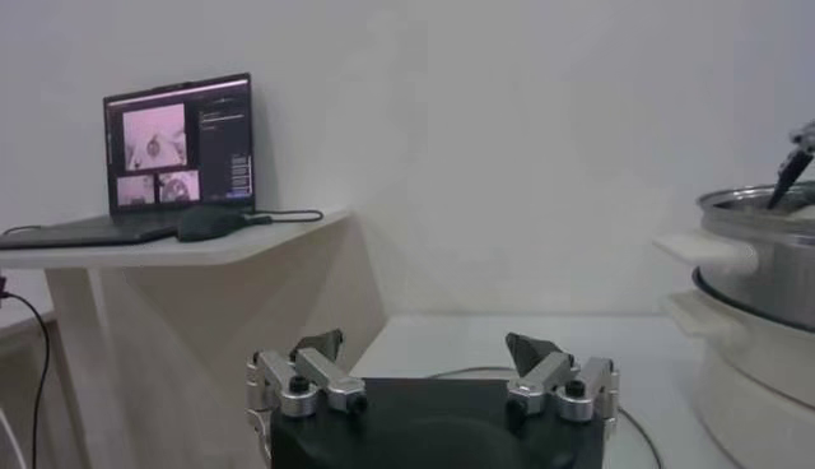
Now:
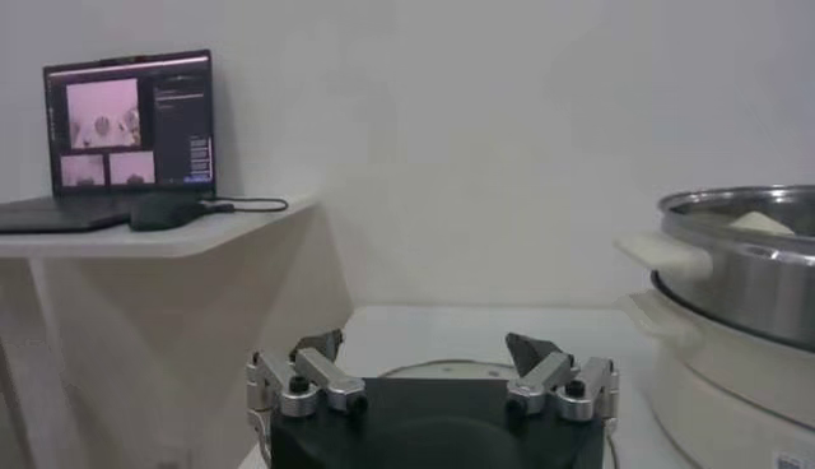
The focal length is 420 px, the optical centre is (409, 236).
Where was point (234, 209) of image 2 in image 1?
[272, 221]
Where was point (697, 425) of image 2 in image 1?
[750, 432]
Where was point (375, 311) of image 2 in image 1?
[409, 320]
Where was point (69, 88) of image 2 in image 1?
[125, 115]
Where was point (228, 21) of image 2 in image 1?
[266, 44]
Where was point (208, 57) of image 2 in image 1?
[247, 80]
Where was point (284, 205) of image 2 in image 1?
[319, 216]
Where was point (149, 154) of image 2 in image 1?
[194, 173]
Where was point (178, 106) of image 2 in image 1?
[221, 126]
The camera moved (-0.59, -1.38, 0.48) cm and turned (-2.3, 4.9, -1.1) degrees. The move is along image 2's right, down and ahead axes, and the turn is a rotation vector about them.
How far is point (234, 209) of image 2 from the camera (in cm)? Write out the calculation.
In image 1: (272, 221)
Lens distortion: small
Corrected for the turn = (272, 221) rotated by (2.3, -4.9, 1.1) degrees = (231, 200)
Disparity in y = 200 − 209 = -9 px, too small to triangulate
Depth by eye ≈ 59.5 cm
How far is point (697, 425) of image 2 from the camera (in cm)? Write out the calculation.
In image 1: (750, 432)
Lens distortion: small
Corrected for the turn = (750, 432) rotated by (2.3, -4.9, 1.1) degrees = (686, 406)
Disparity in y = 406 − 425 = -19 px
Pixels from centre = 406 − 236 = 170 px
Depth = (focal length × move down − pixels from centre × move ahead) / disparity = (420 × (-1.38) − 170 × 0.48) / (-19) = (-579.6 − 81.6) / (-19) = -661.2 / (-19) = 34.8 cm
